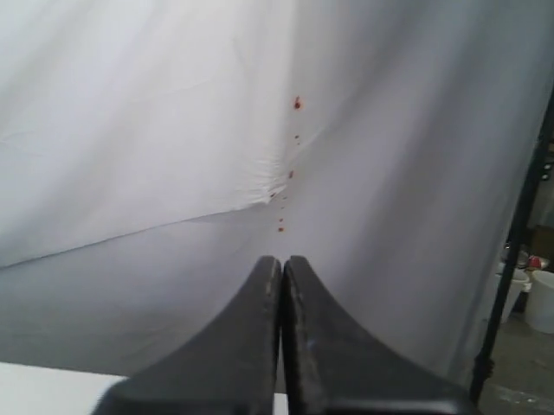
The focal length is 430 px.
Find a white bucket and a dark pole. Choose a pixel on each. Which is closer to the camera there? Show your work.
White bucket: at (539, 310), depth ~ 284.7 cm
Dark pole: at (483, 367), depth ~ 90.5 cm
Depths: 90.5 < 284.7
Closer: dark pole
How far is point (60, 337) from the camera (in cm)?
90.1
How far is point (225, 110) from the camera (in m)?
0.811
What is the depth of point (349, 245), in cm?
90.1
